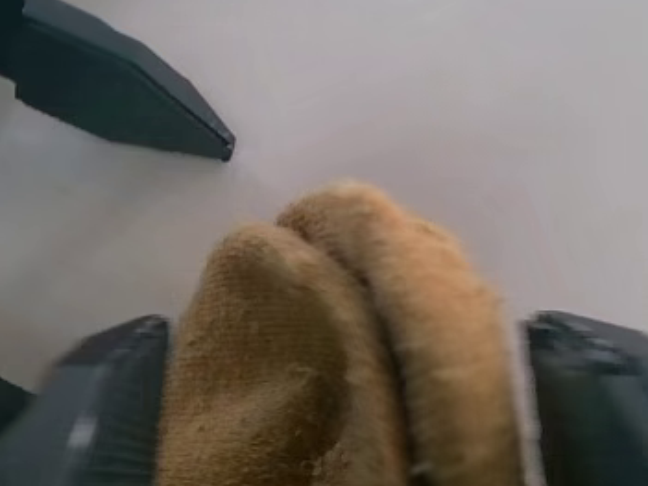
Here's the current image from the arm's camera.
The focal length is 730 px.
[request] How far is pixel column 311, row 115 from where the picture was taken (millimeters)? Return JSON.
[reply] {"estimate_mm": 178}
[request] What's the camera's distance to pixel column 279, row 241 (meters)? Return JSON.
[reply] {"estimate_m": 0.111}
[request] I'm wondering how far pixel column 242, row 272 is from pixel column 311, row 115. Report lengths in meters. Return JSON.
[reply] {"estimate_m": 0.071}
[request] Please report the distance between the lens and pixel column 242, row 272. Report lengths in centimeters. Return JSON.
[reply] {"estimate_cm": 11.7}
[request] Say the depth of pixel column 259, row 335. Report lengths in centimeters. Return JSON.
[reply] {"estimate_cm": 11.6}
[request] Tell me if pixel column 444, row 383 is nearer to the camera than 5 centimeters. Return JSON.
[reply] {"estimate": false}
